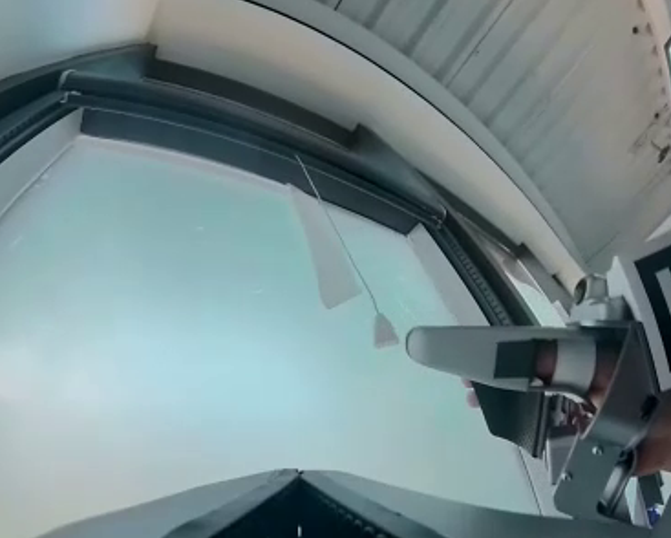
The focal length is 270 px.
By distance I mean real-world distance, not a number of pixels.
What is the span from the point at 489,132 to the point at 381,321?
5.184 ft

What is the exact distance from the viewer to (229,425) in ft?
0.585

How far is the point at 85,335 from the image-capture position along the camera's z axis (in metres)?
0.161

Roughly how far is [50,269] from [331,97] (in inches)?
46.44

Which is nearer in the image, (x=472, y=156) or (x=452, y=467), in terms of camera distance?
(x=452, y=467)

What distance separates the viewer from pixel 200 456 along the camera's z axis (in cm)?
14.9

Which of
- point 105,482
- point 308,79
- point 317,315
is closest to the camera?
point 105,482

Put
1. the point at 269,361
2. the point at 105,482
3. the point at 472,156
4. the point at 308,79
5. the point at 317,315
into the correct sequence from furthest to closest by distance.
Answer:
the point at 472,156 → the point at 308,79 → the point at 317,315 → the point at 269,361 → the point at 105,482

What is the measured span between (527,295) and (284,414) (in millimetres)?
1393

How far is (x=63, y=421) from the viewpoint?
111 millimetres

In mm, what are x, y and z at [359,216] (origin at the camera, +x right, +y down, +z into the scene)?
(54, -118, 639)

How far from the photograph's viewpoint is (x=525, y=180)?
1.742m

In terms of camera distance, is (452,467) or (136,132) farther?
(136,132)

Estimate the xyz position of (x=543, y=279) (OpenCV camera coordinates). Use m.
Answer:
(1.515, 0.009, 1.832)

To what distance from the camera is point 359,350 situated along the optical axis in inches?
12.70

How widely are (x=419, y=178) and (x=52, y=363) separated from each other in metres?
0.925

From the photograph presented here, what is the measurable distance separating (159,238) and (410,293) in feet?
1.357

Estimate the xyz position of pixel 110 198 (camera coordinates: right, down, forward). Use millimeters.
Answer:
(-272, -102, 281)

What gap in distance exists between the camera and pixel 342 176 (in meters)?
0.543

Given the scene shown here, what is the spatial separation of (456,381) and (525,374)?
30.9 centimetres

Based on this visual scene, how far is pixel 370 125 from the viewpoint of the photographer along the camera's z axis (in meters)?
1.217

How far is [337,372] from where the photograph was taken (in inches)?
10.95

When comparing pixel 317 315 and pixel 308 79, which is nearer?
pixel 317 315
